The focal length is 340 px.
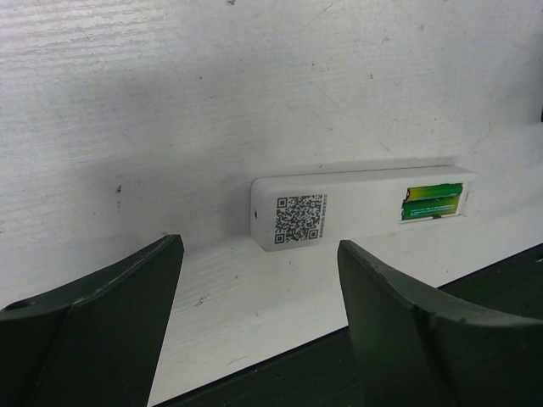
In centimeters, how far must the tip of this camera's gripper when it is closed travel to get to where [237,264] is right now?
4.8

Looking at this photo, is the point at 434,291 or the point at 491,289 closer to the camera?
the point at 434,291

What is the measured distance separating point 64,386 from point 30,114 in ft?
0.359

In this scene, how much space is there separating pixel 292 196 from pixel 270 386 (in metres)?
0.155

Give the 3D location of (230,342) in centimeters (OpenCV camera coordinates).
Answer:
(-2.5, 8.7, 21.3)

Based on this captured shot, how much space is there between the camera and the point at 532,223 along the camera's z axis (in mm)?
294

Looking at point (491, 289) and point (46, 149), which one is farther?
point (491, 289)

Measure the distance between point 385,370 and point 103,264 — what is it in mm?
136

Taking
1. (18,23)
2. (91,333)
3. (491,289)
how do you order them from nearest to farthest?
(91,333) < (18,23) < (491,289)

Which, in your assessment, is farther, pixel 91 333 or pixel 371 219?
pixel 371 219

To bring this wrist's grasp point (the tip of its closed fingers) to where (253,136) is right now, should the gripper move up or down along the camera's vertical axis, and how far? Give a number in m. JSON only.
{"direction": "up", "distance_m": 0.053}

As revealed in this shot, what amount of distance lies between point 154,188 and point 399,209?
0.449ft

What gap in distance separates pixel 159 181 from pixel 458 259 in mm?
243

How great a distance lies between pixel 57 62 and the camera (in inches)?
5.06

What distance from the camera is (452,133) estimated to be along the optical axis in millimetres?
219

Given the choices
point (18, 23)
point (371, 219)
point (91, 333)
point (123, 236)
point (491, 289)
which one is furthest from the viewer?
point (491, 289)

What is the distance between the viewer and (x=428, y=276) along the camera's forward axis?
26.5 cm

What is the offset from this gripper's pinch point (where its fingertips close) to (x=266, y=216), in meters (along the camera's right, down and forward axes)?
(0.004, -0.013, 0.016)

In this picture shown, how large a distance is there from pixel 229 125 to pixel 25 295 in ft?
0.412

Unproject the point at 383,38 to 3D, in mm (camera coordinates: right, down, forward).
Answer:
(61, -90, 177)

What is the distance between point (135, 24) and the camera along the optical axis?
134mm

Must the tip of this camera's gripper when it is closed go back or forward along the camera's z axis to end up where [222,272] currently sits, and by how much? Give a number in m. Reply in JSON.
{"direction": "forward", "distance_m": 0.042}

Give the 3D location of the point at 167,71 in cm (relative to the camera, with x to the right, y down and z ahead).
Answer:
(-4.4, -5.9, 14.4)

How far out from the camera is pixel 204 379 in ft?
0.707

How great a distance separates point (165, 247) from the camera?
13.0 centimetres

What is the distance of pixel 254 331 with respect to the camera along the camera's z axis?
21.7cm

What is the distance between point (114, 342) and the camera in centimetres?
8.9
